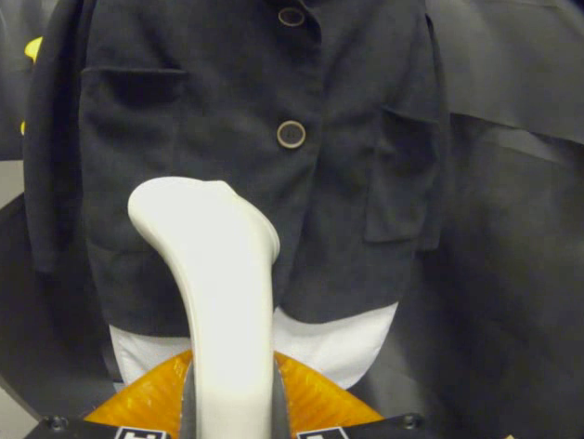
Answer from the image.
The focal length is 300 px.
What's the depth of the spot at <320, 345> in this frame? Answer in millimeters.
Maybe 293 millimeters.
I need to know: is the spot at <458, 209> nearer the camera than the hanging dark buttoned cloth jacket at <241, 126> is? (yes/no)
No
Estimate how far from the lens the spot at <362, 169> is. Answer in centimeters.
It's roughly 25.1 centimeters from the lens.
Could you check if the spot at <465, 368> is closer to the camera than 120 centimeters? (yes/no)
Yes
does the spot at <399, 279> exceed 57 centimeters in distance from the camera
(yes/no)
No
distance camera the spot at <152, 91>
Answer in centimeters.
It's roughly 16.9 centimeters from the lens.
